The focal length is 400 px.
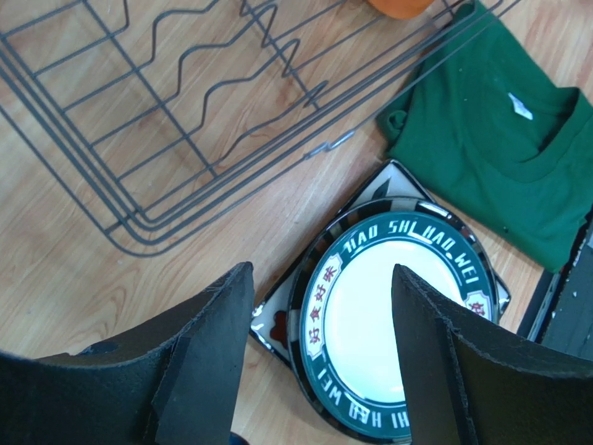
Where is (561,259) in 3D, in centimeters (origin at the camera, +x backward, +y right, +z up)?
(-43.5, 30.3, -4.3)

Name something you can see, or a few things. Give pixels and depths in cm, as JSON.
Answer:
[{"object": "square plate", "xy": [271, 325], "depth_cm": 34.1}, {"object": "round dark-rimmed plate", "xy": [378, 316], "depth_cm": 36.3}]

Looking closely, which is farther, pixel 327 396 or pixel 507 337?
pixel 327 396

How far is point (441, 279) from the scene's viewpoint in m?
0.383

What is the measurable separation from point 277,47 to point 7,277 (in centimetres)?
28.5

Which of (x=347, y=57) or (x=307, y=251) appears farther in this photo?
(x=347, y=57)

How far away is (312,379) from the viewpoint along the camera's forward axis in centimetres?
31.9

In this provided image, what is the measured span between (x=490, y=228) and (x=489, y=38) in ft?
0.664

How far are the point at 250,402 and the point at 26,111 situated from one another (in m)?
0.291

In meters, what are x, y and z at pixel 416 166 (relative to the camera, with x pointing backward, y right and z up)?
(-0.390, 0.119, 0.055)

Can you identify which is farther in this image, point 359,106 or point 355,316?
point 359,106

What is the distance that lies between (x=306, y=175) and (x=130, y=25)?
0.190 metres

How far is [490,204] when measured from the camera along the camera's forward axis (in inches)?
15.92

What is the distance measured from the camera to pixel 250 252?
0.356 m

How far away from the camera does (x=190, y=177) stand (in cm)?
34.4

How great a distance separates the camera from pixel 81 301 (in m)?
0.316

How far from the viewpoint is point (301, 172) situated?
1.226 feet

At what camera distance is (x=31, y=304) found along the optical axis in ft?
1.007
